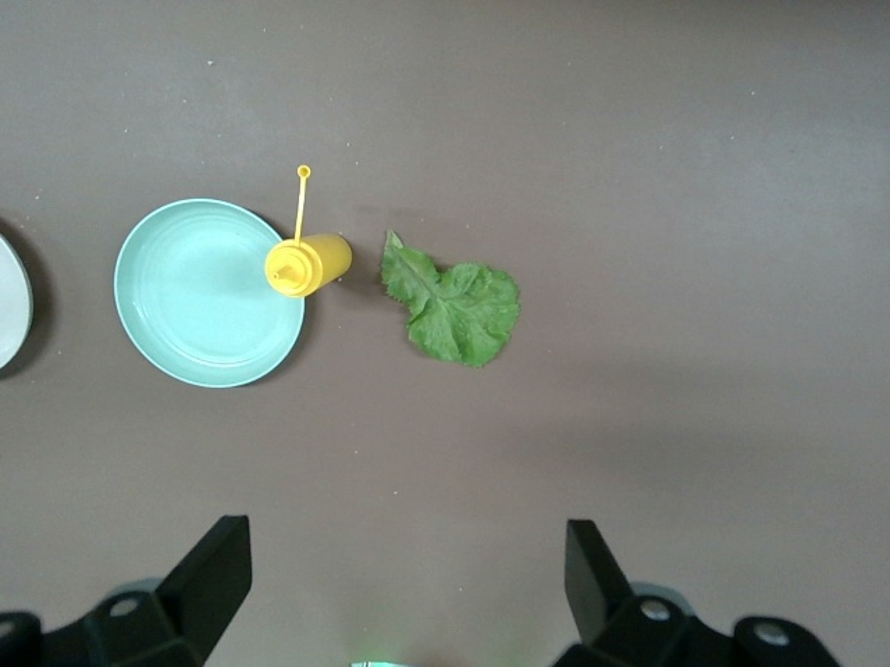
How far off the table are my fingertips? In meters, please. Approximately 0.430 m.
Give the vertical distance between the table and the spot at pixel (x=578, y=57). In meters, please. Approximately 0.000 m.
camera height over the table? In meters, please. Approximately 0.577 m.
